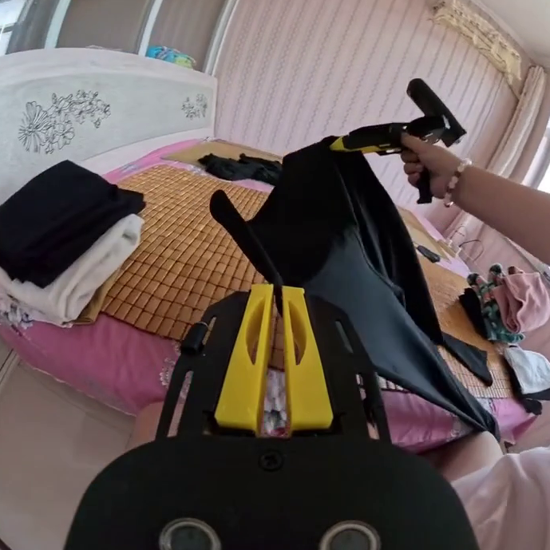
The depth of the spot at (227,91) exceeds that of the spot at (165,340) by 118.5 cm.
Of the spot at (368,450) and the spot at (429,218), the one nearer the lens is the spot at (368,450).
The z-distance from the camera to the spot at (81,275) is 28.0 cm.
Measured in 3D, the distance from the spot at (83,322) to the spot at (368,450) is 47.3 cm.
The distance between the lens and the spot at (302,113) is 168.2 cm.
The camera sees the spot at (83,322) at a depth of 32.2 cm.
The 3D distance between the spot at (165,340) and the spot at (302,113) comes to 206.9 cm.
